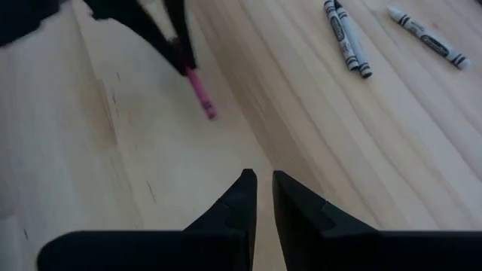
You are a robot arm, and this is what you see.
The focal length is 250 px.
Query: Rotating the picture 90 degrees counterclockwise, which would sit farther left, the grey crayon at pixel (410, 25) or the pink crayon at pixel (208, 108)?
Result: the grey crayon
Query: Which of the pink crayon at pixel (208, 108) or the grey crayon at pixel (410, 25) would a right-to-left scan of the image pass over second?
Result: the pink crayon
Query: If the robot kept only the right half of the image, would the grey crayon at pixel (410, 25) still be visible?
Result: yes
